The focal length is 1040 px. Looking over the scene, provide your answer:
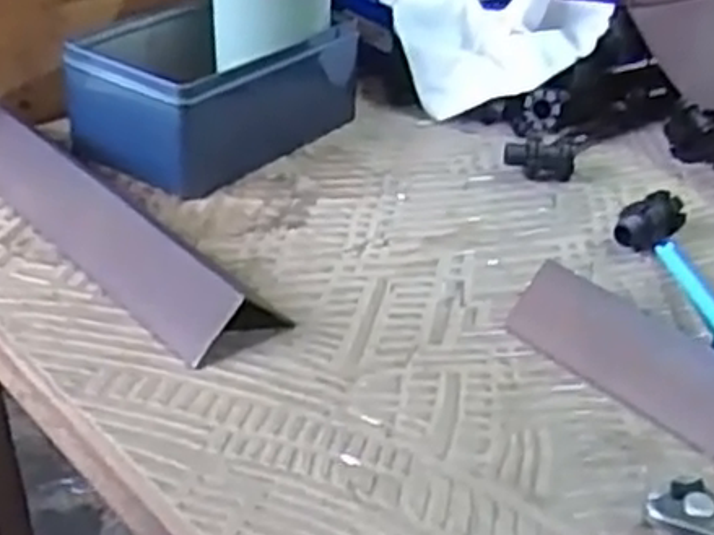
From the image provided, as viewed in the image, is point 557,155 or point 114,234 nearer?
point 114,234

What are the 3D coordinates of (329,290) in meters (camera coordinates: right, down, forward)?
(-0.012, 0.010, 0.468)

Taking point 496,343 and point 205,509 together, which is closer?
point 205,509

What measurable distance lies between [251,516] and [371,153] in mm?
284

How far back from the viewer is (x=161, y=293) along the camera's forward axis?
1.460ft

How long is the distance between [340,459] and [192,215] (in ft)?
0.639

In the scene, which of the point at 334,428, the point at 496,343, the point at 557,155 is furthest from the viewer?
the point at 557,155

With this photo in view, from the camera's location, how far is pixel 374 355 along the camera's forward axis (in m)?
0.427

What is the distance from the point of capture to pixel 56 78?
604mm

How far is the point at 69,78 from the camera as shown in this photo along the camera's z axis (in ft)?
1.895

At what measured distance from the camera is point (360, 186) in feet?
1.820

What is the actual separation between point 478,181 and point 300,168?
0.324 feet

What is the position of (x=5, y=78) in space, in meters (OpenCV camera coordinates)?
(-0.203, -0.109, 0.606)

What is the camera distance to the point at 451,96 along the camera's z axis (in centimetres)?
62.7

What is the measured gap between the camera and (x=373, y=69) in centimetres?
68.3

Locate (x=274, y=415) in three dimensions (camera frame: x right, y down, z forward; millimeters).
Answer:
(-31, 56, 394)

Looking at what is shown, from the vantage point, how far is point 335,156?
0.583 m

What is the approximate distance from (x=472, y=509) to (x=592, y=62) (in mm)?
360

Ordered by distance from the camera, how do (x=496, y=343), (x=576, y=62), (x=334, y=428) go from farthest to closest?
(x=576, y=62) → (x=496, y=343) → (x=334, y=428)

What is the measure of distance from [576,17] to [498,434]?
1.177ft

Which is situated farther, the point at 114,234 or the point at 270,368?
the point at 114,234

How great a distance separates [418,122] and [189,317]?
258 millimetres

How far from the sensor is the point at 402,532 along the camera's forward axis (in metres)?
0.346
